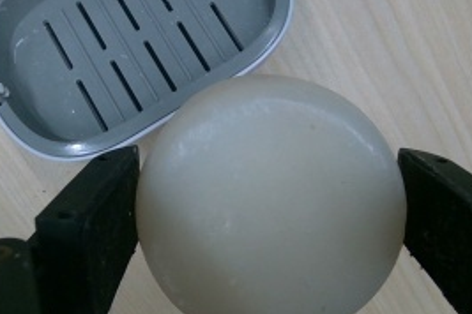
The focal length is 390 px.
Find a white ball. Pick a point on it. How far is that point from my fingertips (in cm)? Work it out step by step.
Where the fingertips would meet: pixel (264, 170), depth ≈ 11.2 cm
White ball: pixel (273, 205), depth ≈ 7.6 cm
Ahead = object depth - fingertip depth = 7.6 - 11.2 = -3.6 cm
Right of the fingertips ≈ -0.1 cm
Down from the fingertips ≈ 0.5 cm
Straight-line distance = sqrt(ahead^2 + right^2 + down^2) = sqrt((-3.6)^2 + (-0.1)^2 + 0.5^2) = 3.6 cm
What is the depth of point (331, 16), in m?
0.209
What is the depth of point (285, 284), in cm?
7.8
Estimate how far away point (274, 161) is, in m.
0.075
